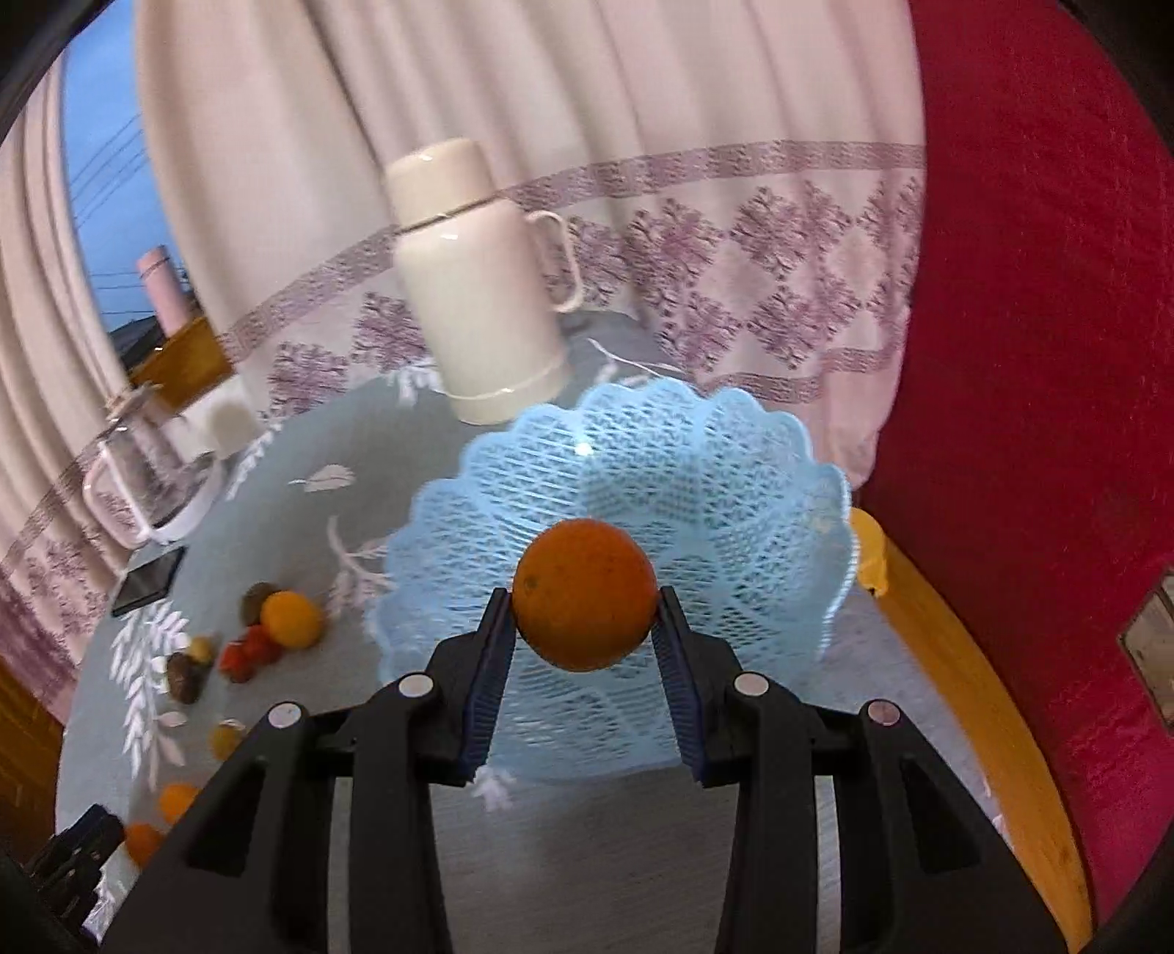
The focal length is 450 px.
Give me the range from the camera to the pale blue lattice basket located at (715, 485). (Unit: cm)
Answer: Approx. 23.7 centimeters.
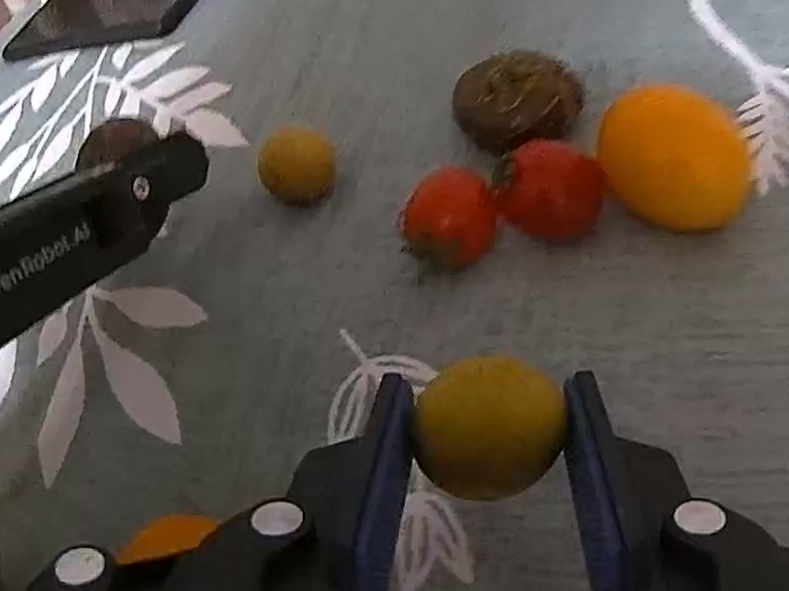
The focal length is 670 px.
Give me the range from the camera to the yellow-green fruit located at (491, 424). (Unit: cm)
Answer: Approx. 10.7 centimeters.
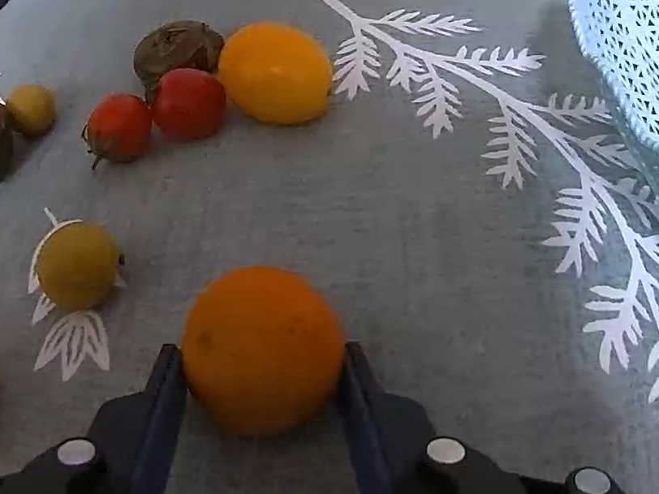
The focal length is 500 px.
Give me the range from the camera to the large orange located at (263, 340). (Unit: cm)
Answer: Approx. 10.2 centimeters.
